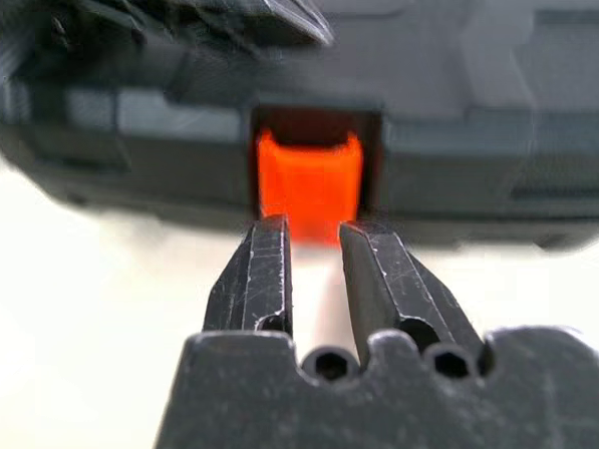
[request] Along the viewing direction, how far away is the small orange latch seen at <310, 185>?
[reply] 11.3 cm
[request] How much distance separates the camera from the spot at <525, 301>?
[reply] 15.2 cm
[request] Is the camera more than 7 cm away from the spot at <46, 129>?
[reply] yes
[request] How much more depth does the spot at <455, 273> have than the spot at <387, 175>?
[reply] 4.1 cm
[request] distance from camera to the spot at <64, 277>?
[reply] 16.4 cm
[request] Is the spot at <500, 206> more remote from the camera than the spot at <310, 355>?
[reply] yes
